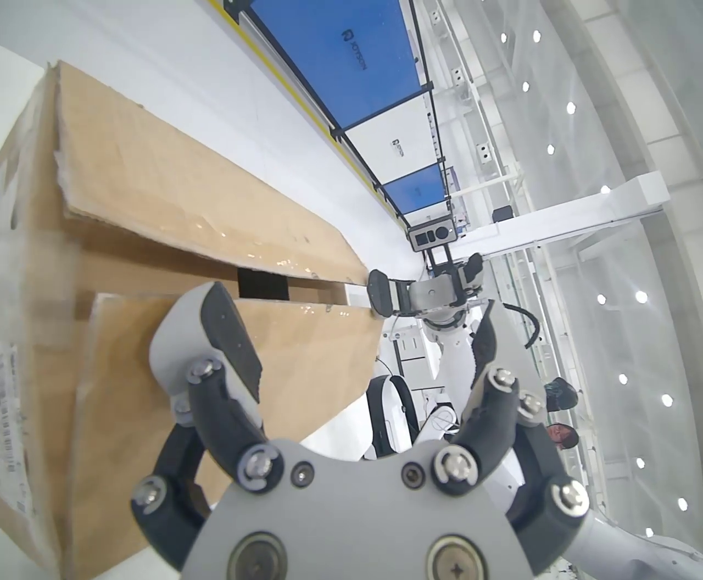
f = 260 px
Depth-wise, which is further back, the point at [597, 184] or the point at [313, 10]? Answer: the point at [597, 184]
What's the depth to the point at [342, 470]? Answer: around 6cm
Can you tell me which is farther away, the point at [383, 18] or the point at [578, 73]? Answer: the point at [578, 73]
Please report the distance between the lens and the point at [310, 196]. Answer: around 221cm
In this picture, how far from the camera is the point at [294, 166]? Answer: around 206cm
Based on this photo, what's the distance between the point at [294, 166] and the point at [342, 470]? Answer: around 230cm
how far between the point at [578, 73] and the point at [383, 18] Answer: around 758cm
